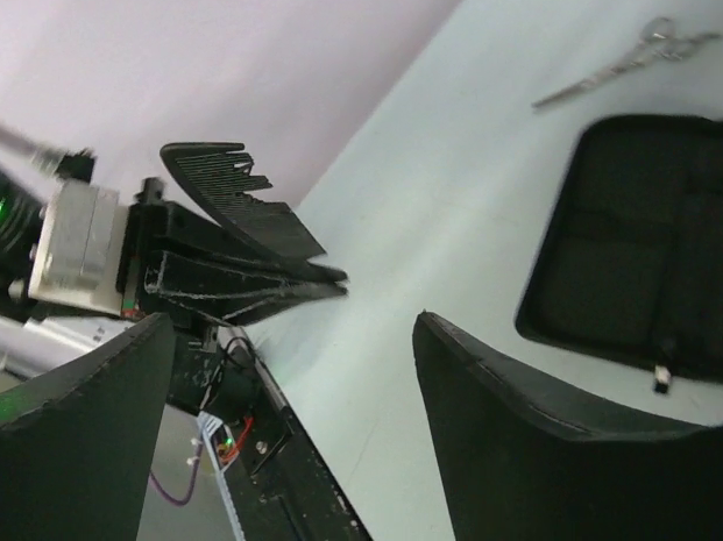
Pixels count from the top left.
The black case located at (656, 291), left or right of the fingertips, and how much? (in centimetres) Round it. 26 cm right.
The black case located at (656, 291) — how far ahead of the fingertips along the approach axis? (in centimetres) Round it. Roughly 13 cm.
